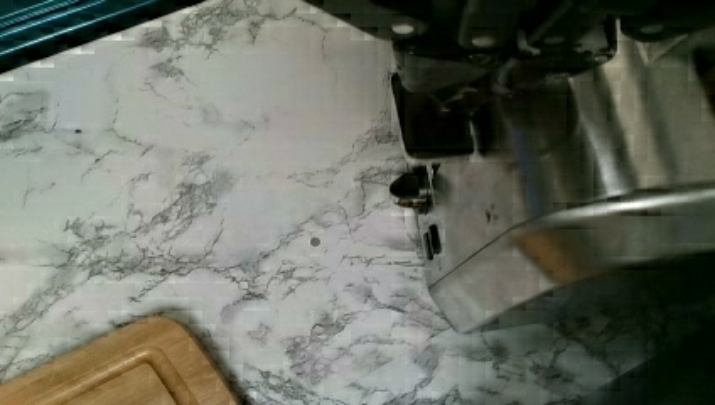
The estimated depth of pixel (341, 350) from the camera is 31.4cm.
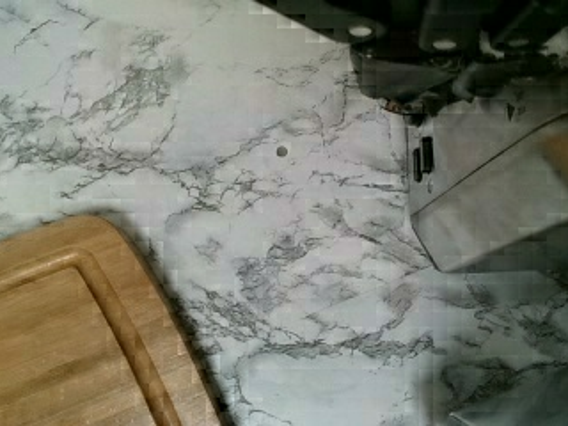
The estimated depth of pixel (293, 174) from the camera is 29.4cm.
